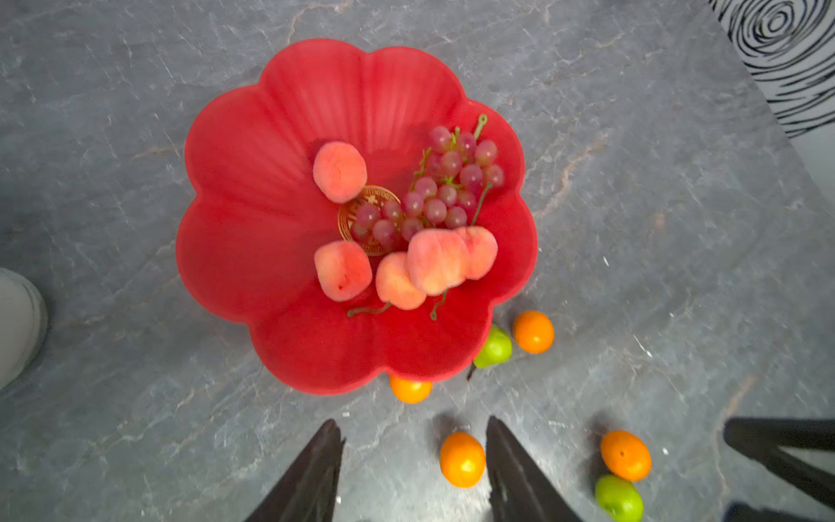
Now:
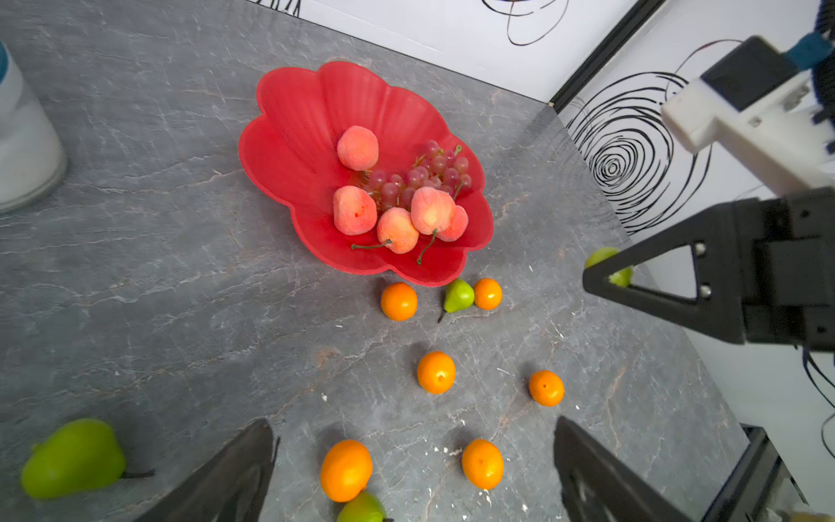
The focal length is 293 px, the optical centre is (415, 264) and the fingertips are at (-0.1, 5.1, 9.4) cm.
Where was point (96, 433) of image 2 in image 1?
out of view
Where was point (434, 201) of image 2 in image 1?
[433, 265]
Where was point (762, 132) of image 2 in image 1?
out of view
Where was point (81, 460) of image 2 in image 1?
out of view
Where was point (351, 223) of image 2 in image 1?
[338, 293]
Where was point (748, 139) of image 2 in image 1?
out of view
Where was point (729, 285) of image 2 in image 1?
out of view
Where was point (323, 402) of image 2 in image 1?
[337, 505]
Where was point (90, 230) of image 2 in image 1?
[86, 372]
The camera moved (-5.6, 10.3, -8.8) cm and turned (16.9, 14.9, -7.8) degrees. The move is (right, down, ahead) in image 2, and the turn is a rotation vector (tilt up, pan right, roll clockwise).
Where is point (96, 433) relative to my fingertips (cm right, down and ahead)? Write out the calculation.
In image 1: out of view, so can't triangulate
Depth by eye ≈ 14.6 cm
Right of the camera ≈ -16.0 cm
Down from the camera ≈ 7.9 cm
From the fingertips = (right, down, depth) − fingertips = (-16.0, 7.9, 14.6) − (-0.1, 5.1, 9.4) = (-15.9, 2.8, 5.2) cm
Between the fingers? no
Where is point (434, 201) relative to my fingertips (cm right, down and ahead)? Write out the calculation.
In image 1: (433, 265)
Lens distortion: small
With the camera's turn undone = (433, 265) rotated by (-16.9, -14.9, 7.8) degrees = (348, 352)
Disparity in y = 352 − 201 = 151 px
Pixels from centre = 352 − 264 = 88 px
Depth = (focal length × move down − pixels from centre × move ahead) / disparity = (293 × 10.3 − 88 × (-8.8)) / 151 = (3017.9 − (-774.4)) / 151 = 3792.3 / 151 = 25.1 cm
Right of the camera ≈ 1.7 cm
Down from the camera ≈ -5.1 cm
From the fingertips = (right, down, depth) − fingertips = (1.7, -5.1, 25.1) − (-0.1, 5.1, 9.4) = (1.8, -10.2, 15.7) cm
Between the fingers? no
